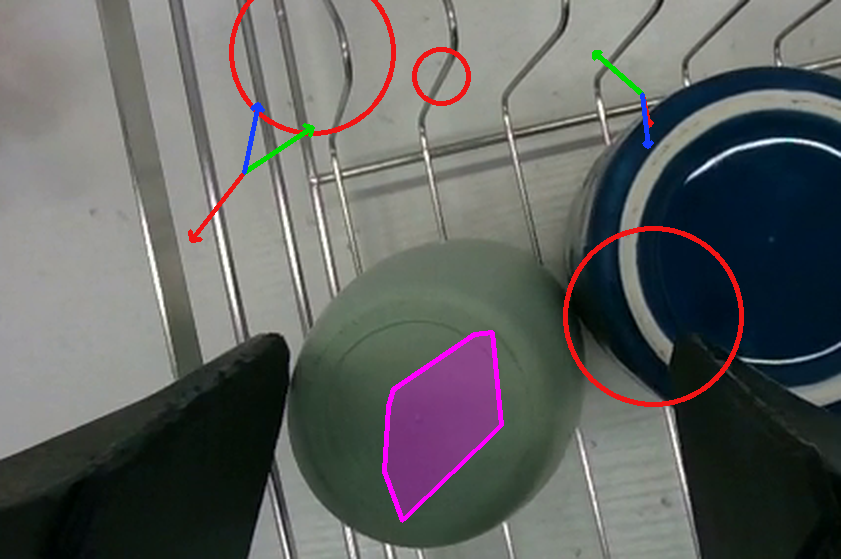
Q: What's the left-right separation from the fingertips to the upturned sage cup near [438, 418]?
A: Left by 6 mm.
